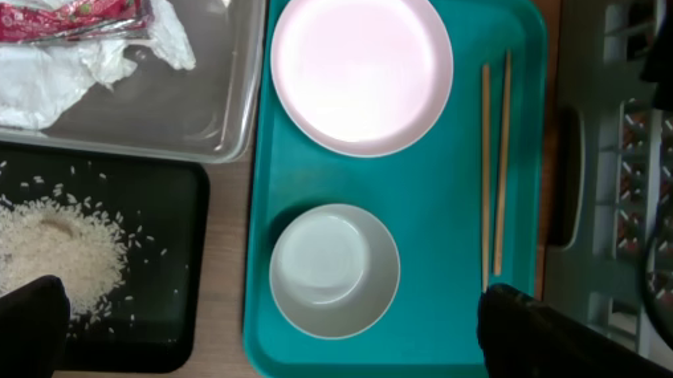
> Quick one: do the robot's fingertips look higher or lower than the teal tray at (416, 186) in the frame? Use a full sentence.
In the frame, the robot's fingertips appear lower than the teal tray at (416, 186).
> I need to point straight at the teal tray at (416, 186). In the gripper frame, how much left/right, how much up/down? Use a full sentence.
To line the gripper up with the teal tray at (416, 186) in its own frame, it should move 14.6 cm right and 16.1 cm down.
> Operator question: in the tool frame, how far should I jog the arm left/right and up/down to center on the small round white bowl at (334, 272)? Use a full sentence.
The sideways and vertical offset from the gripper's axis to the small round white bowl at (334, 272) is 5.8 cm right and 22.8 cm down.
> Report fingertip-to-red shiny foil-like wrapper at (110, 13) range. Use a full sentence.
Right now, the red shiny foil-like wrapper at (110, 13) is 33.5 cm from the gripper tips.
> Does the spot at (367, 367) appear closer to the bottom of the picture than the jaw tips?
Yes.
